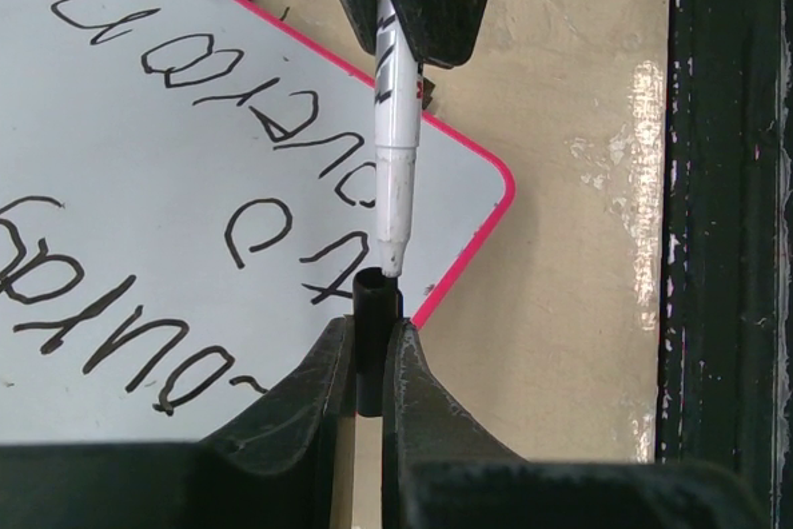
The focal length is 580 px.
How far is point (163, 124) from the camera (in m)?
0.30
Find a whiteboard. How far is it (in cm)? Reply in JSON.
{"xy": [103, 151], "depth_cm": 28.1}
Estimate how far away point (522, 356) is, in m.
0.35
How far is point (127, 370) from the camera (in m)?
0.23
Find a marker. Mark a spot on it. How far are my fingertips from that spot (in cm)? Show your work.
Where the fingertips would meet: at (374, 337), depth ≈ 14.8 cm
Marker: at (398, 111), depth ≈ 11.7 cm
Ahead = object depth - fingertip depth = 11.7 - 14.8 = -3.1 cm
Right of the fingertips ≈ 0.7 cm
Down from the fingertips ≈ -5.1 cm
Straight-line distance = √(ahead² + right² + down²) = √((-3.1)² + 0.7² + (-5.1)²) = 6.0 cm
